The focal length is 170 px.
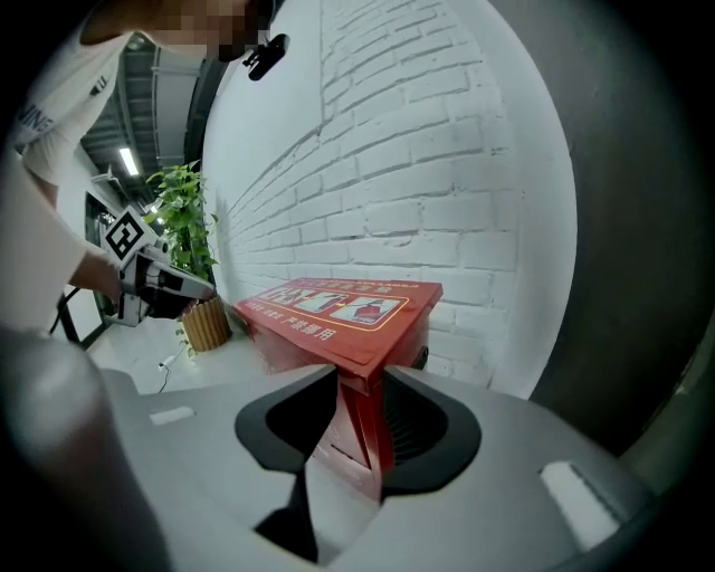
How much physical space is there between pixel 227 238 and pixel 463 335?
1569 mm

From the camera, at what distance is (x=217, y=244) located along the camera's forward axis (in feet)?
4.844

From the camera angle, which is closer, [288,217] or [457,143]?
[457,143]

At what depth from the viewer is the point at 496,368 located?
240 millimetres

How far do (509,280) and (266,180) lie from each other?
2.636 ft

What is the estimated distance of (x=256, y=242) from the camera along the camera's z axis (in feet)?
2.457

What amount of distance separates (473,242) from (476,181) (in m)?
0.095

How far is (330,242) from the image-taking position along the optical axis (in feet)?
1.401

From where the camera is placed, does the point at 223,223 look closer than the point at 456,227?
No

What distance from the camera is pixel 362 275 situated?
15.23 inches

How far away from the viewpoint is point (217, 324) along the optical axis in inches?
46.64

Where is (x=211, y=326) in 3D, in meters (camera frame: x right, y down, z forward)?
(-1.232, 0.352, 1.137)

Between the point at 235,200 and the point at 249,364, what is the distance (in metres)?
1.091

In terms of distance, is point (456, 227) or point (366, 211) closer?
point (456, 227)

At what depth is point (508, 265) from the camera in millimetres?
204

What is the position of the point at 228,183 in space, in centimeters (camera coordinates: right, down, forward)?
(-88.9, -69.2, 88.5)

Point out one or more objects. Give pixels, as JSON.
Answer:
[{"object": "box", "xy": [334, 308]}]

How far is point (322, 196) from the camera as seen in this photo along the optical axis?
40.2 cm
